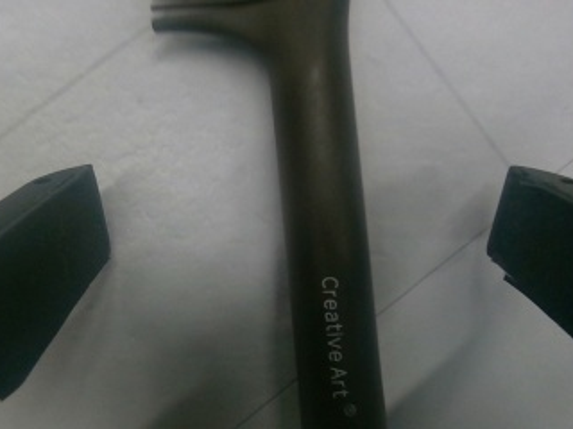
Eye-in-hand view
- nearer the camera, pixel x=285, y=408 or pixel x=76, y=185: pixel x=76, y=185
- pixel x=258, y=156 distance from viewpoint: 9.8 centimeters
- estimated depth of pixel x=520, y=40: 10.2 centimeters
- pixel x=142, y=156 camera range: 9.5 centimeters
